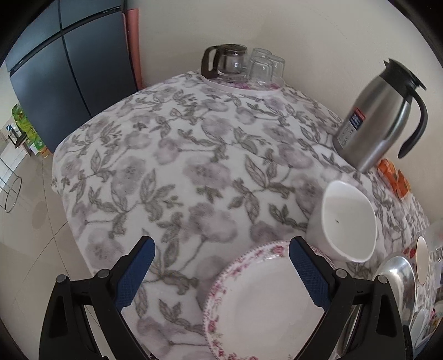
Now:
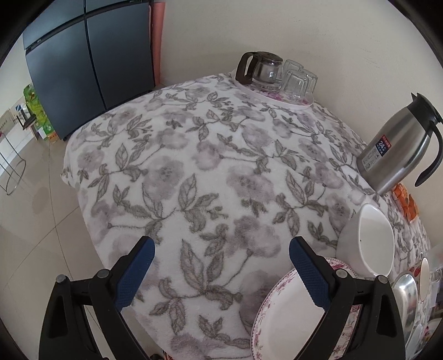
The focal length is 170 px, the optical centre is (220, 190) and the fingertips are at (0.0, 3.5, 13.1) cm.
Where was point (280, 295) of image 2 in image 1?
[237, 281]
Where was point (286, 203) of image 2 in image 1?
[244, 187]
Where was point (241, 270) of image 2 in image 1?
[195, 255]
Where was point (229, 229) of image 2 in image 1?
[184, 217]
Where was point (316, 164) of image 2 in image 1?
[279, 145]
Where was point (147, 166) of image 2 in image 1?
[115, 167]
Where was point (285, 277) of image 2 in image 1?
[237, 261]
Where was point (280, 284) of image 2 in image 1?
[232, 269]
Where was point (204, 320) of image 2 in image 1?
[163, 304]
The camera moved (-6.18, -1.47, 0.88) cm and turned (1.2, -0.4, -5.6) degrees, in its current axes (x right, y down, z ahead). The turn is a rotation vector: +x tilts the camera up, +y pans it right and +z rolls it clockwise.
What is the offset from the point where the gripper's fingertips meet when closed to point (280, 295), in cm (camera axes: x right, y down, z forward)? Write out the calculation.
Same point in image 1: (237, 281)
Lens distortion: too large to triangulate
Depth ≈ 16.7 cm
Right of the camera ≈ 7.2 cm
Down from the camera ≈ 12.6 cm
From the fingertips = (right, down, depth) - fingertips = (7.2, 12.6, 16.7) - (0.0, 3.5, 13.1) = (7.2, 9.1, 3.6) cm
Between the fingers? no
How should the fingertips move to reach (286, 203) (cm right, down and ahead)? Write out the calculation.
Same point in image 1: (244, 187)
Lens distortion: too large to triangulate
Depth ≈ 24.1 cm
Right of the camera ≈ 9.8 cm
Down from the camera ≈ 1.9 cm
From the fingertips = (right, down, depth) - fingertips = (9.8, 1.9, 24.1) - (0.0, 3.5, 13.1) = (9.8, -1.6, 11.0) cm
Between the fingers? no
